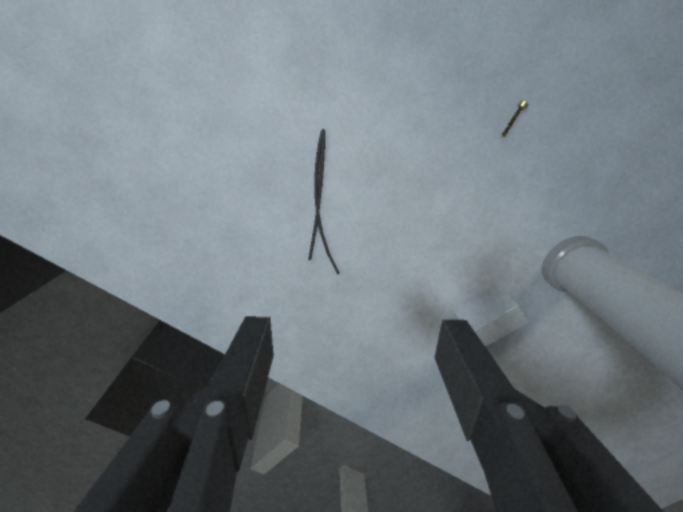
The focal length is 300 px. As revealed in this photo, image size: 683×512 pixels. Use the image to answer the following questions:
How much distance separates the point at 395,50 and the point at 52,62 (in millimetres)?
374

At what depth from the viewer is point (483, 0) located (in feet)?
1.068

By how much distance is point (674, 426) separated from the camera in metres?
0.682

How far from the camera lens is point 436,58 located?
0.347 meters

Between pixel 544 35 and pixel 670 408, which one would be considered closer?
pixel 544 35

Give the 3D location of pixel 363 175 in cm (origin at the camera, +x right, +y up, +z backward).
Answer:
(2.9, 10.6, -40.1)

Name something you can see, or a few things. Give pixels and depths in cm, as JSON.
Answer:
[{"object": "bolt", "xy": [516, 114], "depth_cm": 37.0}, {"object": "block", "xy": [492, 315], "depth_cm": 45.2}]

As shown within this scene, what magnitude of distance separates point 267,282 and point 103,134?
0.272 metres

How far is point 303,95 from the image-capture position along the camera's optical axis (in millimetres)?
356

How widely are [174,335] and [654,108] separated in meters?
1.781

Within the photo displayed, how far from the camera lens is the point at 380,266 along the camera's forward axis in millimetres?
463

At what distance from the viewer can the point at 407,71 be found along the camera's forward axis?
1.151ft

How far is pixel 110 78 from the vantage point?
1.113ft

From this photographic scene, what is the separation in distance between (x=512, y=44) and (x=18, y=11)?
52.5 cm

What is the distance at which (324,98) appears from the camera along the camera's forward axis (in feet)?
1.177

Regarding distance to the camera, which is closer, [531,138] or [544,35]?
[544,35]

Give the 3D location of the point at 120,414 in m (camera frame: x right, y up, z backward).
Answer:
(-1.059, -0.758, -1.461)

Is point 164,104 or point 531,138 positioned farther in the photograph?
point 531,138
